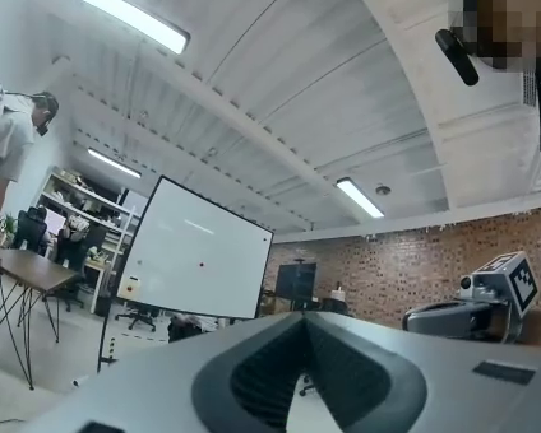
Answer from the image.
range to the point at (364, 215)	459.7 cm
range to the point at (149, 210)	160.3 cm
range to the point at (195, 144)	377.0 cm
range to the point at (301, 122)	265.4 cm
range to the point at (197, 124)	320.3 cm
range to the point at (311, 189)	431.2 cm
